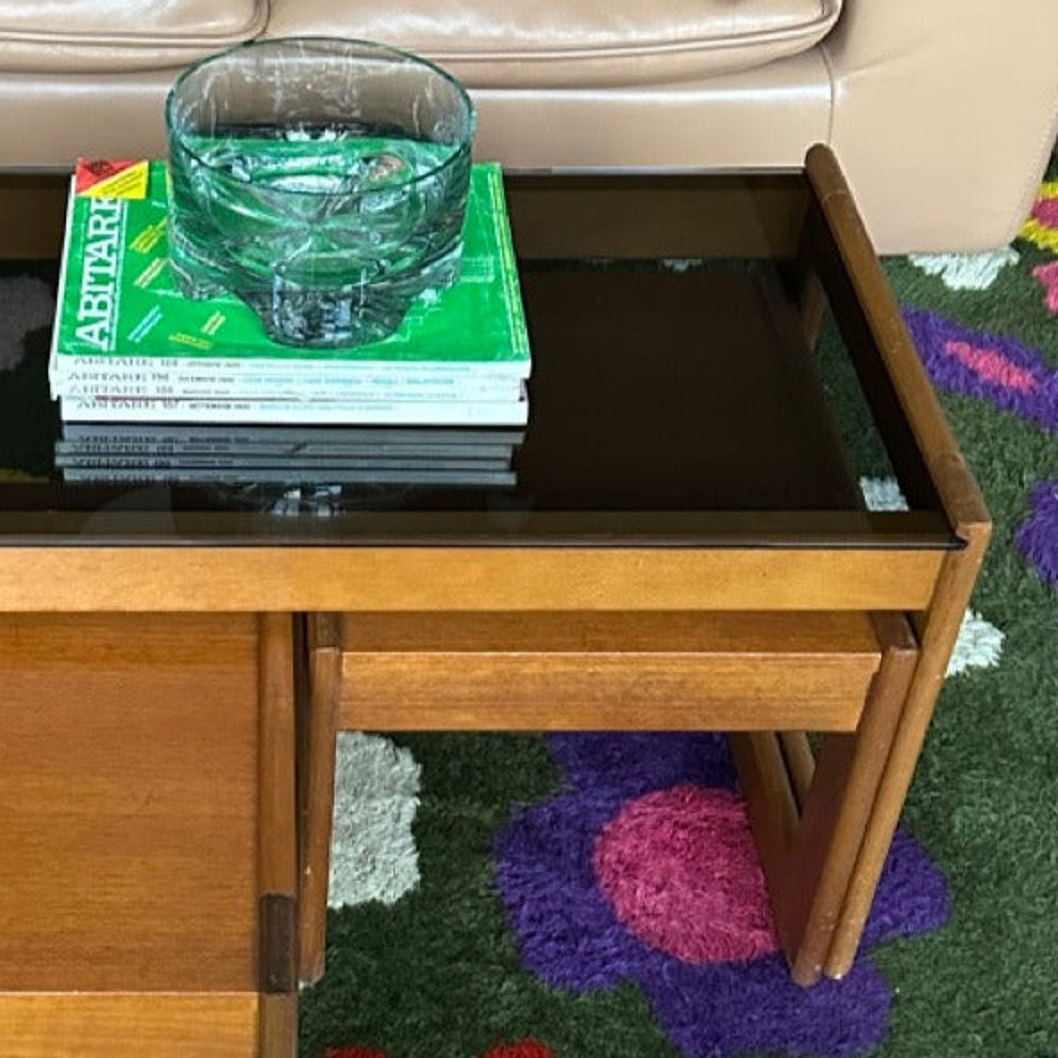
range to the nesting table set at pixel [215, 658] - 2.0 m
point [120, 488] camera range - 2.0 m
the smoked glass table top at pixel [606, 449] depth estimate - 2.0 m
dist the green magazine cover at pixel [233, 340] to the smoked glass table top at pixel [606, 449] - 0.3 m
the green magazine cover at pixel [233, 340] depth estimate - 2.0 m
